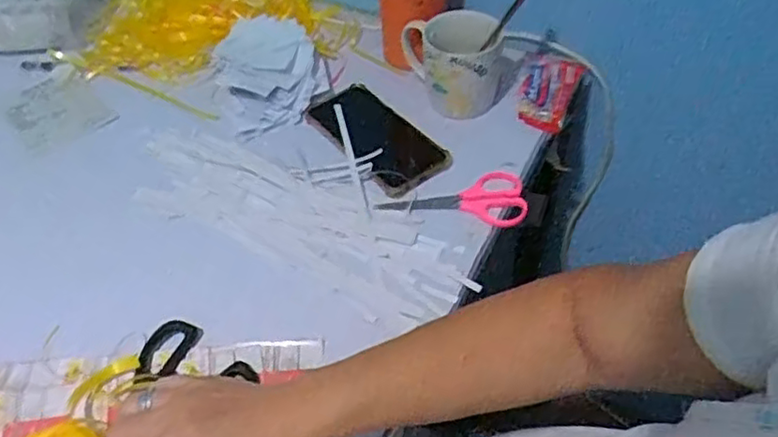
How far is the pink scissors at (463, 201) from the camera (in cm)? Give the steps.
Edges: (376, 204), (517, 225)
True size across the view ≈ 13.8 cm
Size in pixels = √((517 − 376)² + (225 − 204)²) = 143 px
Focal length ≈ 660 px
Distance from the camera = focal length × true size ÷ size in pixels = 660 × 13.8 ÷ 143 = 63.7 cm
